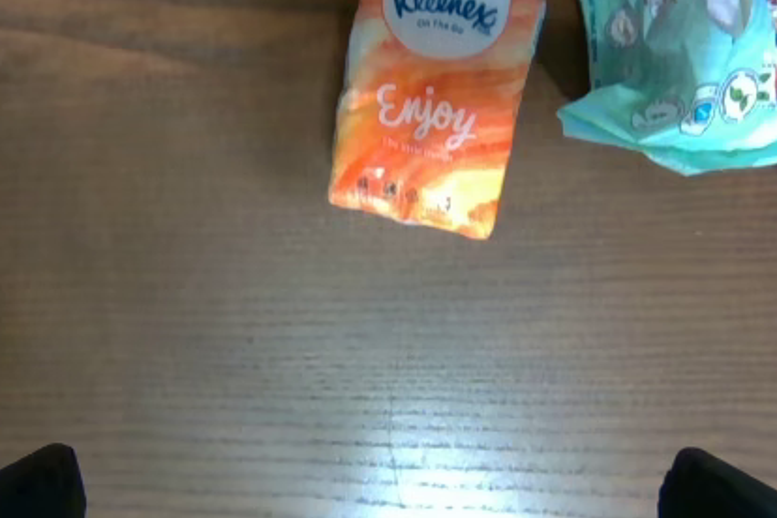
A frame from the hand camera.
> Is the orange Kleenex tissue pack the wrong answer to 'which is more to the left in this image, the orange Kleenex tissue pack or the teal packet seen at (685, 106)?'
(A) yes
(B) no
B
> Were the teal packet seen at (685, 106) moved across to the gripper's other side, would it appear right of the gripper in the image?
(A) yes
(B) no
B
